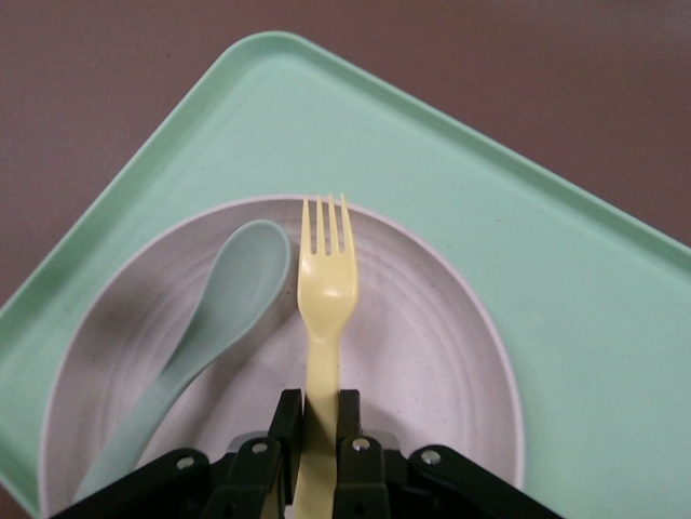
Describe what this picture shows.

A black gripper holds a pale yellow fork above a pale pinkish plate with a grey-green spoon on it, all over a light green tray on a brown surface.

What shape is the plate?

Round

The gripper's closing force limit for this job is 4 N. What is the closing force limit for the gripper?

4 N

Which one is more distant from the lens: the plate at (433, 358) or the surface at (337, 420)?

the plate at (433, 358)

